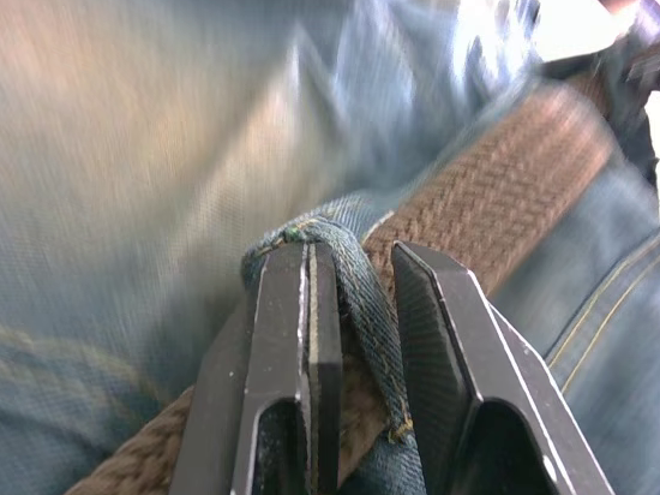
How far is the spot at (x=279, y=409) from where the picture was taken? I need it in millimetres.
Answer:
57 mm
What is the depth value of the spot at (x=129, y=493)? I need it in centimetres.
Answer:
6.8 cm
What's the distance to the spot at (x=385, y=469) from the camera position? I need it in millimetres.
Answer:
87 mm
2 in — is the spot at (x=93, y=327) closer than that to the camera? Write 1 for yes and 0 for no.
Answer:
0
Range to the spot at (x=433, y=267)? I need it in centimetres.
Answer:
7.7 cm
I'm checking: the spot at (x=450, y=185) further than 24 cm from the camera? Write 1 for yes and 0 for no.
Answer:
0
